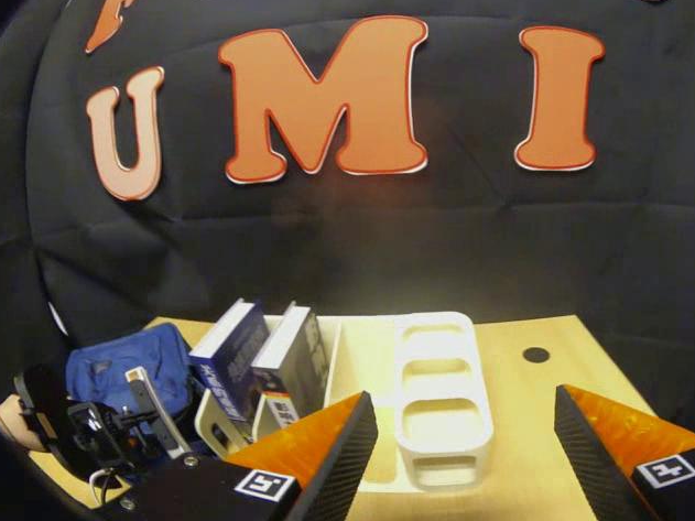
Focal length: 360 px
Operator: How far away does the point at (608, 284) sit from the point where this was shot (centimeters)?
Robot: 63.6
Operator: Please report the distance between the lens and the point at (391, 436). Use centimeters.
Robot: 47.8
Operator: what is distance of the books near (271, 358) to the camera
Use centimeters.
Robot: 35.7
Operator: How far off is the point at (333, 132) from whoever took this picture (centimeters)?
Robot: 56.8
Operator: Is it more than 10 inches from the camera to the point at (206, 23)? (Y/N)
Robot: Y
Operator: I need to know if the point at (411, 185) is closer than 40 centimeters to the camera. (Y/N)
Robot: N
